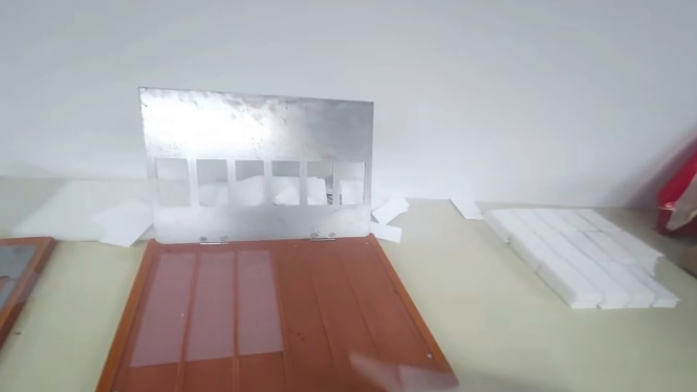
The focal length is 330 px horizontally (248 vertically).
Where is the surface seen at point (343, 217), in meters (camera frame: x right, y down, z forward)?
(-0.009, 0.041, 0.464)

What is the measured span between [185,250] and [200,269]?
0.05 meters

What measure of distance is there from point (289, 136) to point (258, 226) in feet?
0.53

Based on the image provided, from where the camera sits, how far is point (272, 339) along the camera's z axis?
29.7 centimetres

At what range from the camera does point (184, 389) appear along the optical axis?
238mm

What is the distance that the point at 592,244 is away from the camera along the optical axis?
54.8 cm

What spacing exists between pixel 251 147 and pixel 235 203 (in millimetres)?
96

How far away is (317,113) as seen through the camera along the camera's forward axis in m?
0.45

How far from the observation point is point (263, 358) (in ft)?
0.91

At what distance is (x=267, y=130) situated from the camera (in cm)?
42.8

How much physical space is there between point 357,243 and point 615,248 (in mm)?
415

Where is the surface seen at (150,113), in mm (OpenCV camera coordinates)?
(-231, -126, 385)

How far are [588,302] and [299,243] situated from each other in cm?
39.5

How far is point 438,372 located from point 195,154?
411mm

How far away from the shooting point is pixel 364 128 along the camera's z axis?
0.47 m

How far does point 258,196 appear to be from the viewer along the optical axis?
433 millimetres

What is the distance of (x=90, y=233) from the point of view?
0.39 meters

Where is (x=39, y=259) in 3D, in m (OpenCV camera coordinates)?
(-0.359, 0.096, 0.344)
